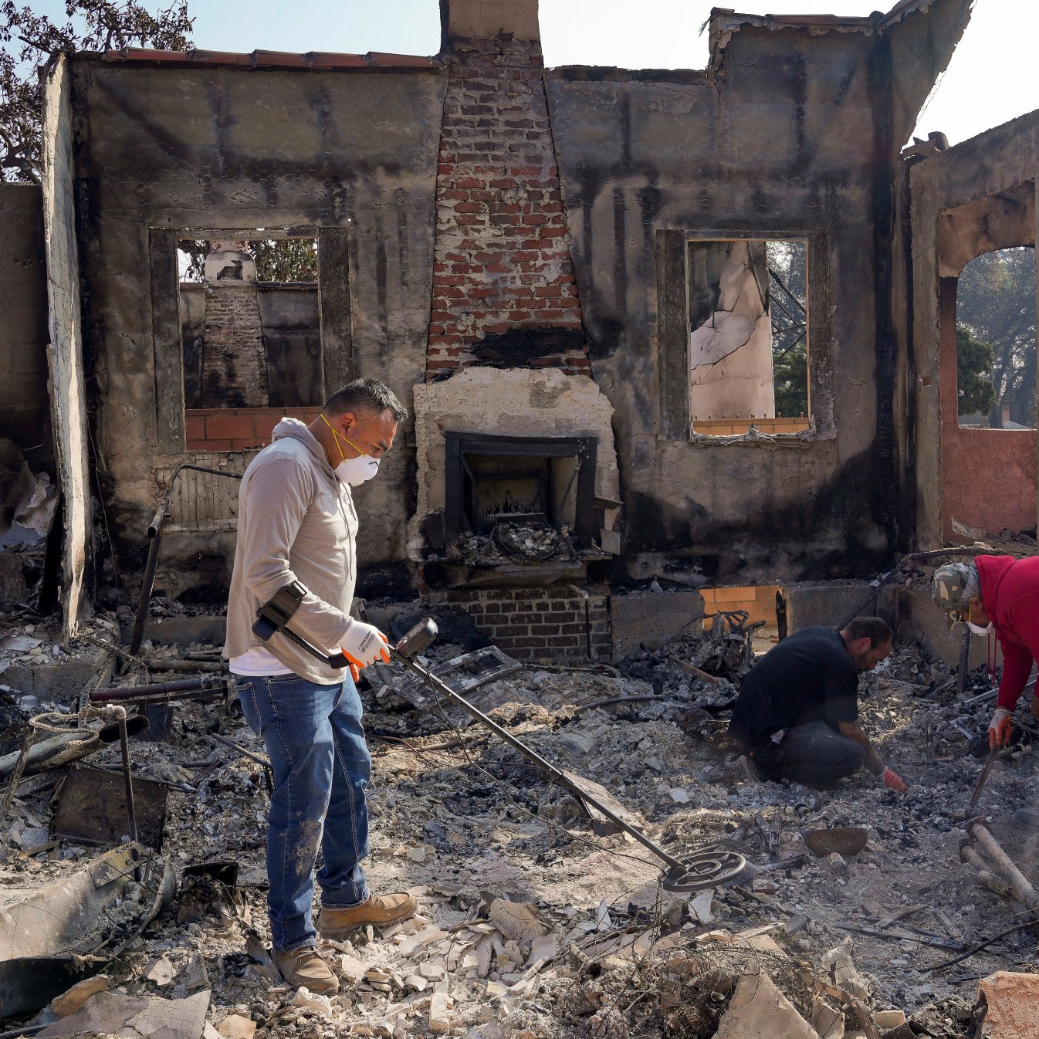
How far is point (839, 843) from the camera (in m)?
5.340
